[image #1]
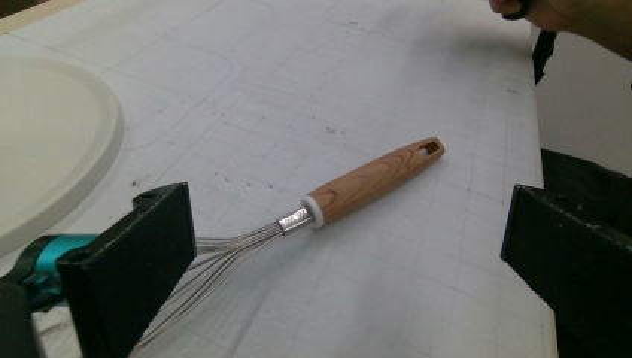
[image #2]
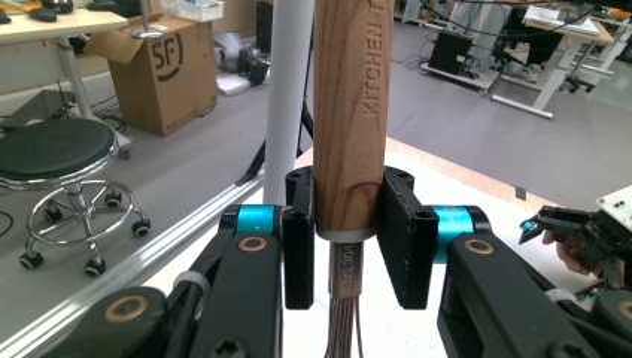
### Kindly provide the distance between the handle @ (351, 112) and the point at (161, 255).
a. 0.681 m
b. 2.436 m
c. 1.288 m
c.

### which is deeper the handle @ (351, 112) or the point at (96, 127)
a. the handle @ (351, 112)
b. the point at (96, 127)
b.

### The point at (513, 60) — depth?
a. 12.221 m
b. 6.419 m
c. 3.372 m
c.

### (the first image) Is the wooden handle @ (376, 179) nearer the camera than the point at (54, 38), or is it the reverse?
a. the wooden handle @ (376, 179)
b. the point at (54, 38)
a.

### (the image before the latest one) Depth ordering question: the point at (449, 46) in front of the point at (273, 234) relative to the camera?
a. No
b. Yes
a.

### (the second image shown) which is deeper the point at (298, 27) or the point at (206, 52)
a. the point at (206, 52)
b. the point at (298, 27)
a.

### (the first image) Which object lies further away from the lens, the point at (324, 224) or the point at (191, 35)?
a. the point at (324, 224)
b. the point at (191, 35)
b.

